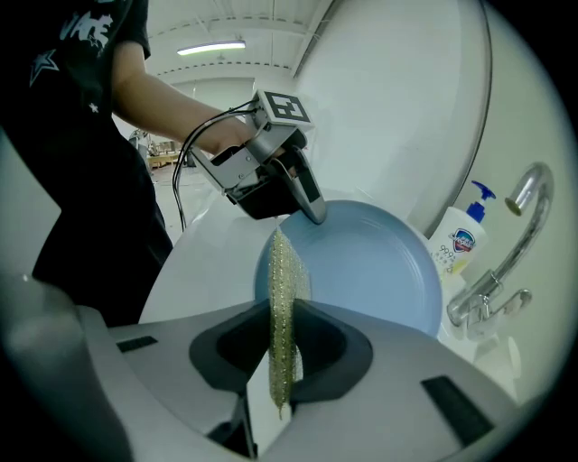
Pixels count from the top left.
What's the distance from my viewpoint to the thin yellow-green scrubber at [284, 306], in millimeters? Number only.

96

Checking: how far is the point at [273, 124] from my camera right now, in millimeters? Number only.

121

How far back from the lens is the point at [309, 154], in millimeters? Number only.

1098

